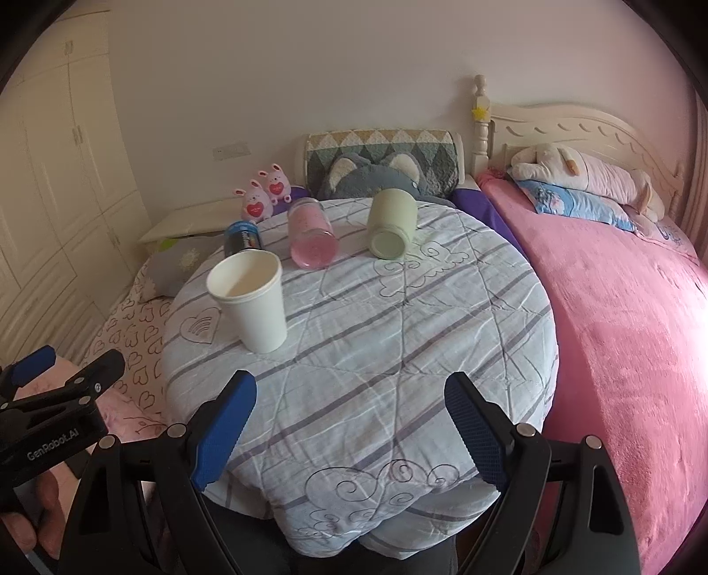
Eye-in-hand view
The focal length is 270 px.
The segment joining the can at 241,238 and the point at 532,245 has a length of 0.777 meters.
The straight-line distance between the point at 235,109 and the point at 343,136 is 0.677 meters.
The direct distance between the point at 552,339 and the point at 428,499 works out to 0.239 meters.
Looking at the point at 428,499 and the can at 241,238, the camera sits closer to the point at 428,499.
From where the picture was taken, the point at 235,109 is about 1.139 meters away.
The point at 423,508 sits 0.237 meters from the camera.
